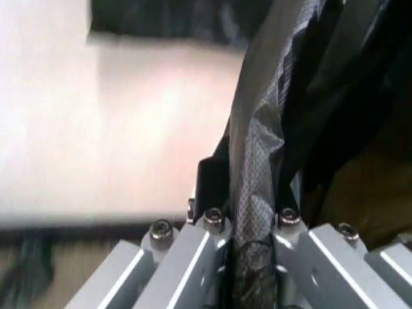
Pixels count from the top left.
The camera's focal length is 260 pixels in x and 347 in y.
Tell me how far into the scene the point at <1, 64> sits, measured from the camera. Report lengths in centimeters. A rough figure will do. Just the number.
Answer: 29
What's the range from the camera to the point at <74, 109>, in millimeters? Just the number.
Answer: 337
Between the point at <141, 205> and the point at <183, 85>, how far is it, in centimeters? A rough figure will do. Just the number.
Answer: 18
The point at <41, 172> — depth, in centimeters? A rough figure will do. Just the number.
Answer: 37
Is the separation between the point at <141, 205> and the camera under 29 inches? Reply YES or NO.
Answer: YES
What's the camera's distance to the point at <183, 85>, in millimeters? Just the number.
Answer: 354
